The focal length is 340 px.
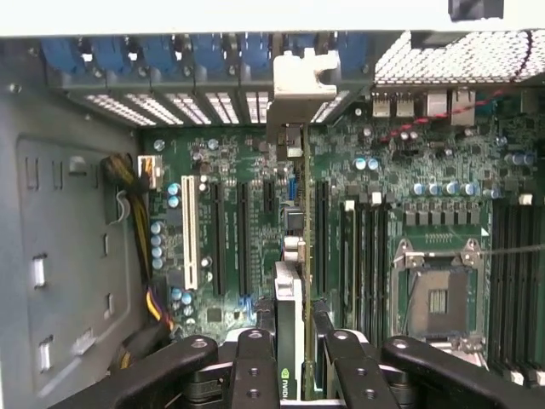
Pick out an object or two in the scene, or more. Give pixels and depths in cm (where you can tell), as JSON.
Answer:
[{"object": "gpu", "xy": [290, 256]}, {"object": "motherboard", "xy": [229, 162], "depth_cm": 26.0}]

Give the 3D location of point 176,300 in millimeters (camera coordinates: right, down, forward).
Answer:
(-75, 72, 263)

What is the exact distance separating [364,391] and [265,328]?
0.171 ft

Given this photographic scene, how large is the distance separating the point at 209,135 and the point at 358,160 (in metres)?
0.115

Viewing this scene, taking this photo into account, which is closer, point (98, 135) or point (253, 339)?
point (253, 339)

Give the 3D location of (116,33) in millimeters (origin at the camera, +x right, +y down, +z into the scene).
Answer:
(-52, -59, 111)

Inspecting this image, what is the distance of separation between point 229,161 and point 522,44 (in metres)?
0.188

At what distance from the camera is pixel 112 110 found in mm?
192

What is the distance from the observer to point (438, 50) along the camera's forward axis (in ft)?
0.556

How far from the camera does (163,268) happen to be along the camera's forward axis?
26.2 centimetres

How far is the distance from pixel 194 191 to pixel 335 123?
0.390ft

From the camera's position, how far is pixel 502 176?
0.870 ft

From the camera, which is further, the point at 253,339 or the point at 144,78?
the point at 144,78

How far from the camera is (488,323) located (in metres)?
0.273

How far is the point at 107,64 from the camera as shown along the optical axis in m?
0.141

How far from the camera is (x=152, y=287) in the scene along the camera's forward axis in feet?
0.797

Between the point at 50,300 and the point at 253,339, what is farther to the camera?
the point at 50,300

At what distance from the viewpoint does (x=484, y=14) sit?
0.371ft
